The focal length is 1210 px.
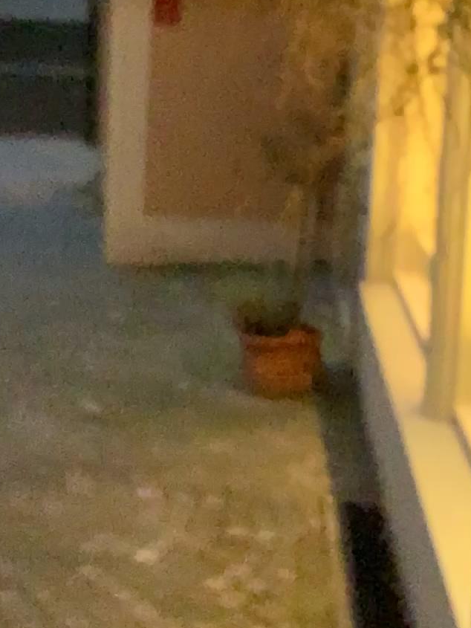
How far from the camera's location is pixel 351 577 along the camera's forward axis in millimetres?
3381

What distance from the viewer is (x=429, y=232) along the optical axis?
2.96 meters

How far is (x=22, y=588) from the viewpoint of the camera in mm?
3400

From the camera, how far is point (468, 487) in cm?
271

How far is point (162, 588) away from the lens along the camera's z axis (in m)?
3.36

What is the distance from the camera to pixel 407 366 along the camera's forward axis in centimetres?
325

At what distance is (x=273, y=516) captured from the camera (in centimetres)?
387

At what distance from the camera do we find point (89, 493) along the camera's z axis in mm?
4123

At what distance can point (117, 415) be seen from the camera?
4.99m
